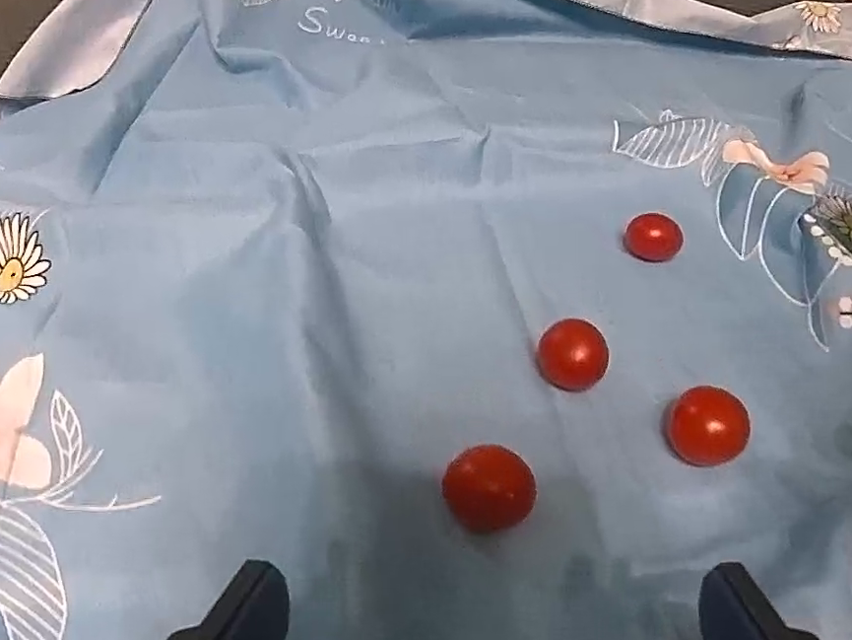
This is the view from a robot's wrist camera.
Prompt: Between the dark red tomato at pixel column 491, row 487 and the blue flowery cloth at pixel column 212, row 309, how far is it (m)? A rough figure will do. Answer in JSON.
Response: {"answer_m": 0.15}

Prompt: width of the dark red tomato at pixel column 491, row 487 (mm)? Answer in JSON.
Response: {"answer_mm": 28}

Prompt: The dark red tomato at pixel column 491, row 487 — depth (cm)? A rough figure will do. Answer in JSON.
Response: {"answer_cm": 19}

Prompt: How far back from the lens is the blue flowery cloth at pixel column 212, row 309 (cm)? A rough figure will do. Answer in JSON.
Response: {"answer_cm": 24}

